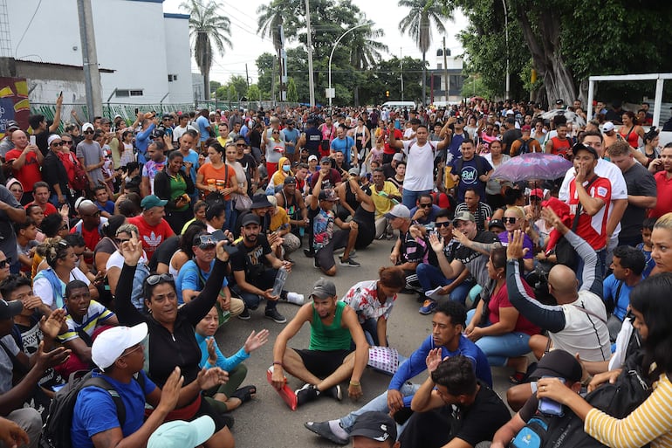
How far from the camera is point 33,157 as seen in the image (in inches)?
316

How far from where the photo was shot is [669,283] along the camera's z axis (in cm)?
241

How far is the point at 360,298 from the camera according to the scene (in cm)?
529

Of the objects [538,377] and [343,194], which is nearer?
[538,377]

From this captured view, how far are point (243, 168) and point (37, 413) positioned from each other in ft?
23.6

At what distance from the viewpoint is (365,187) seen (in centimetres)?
995

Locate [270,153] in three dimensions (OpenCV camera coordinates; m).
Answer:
(-1.46, -1.57, 12.24)

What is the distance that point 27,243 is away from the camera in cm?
624

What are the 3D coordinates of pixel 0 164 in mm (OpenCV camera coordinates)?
(-4493, -795, 7391)

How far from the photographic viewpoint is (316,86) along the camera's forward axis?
59.8 meters

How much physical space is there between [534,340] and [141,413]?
3320 mm

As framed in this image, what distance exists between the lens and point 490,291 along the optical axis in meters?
5.45

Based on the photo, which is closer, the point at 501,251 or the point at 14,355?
the point at 14,355

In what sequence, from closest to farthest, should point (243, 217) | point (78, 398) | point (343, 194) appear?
point (78, 398), point (243, 217), point (343, 194)

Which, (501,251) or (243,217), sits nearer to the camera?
(501,251)

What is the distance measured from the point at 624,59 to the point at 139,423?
1970cm

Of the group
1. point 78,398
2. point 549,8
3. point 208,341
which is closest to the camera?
point 78,398

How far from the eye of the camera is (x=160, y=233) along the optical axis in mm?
6539

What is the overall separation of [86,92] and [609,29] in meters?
15.4

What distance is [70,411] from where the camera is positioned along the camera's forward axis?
9.95 feet

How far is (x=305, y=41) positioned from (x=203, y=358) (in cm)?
6001

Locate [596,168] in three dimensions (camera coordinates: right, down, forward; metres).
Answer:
(2.59, -0.56, 5.49)

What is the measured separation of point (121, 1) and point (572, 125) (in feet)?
110
